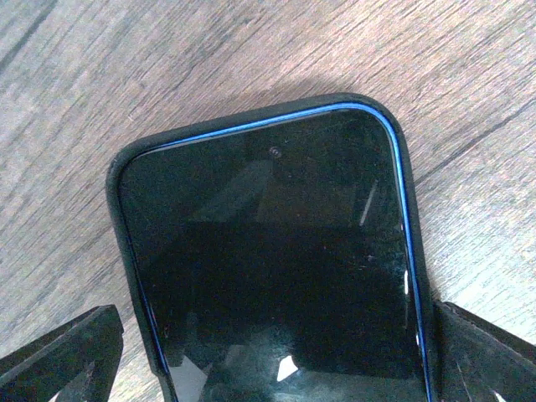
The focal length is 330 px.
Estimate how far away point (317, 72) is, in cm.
8.7
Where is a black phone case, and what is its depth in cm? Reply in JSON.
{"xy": [149, 142], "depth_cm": 8.1}
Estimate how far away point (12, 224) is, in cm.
10.1
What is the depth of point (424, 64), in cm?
8.4
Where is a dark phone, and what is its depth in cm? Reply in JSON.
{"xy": [266, 222], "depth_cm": 8.2}
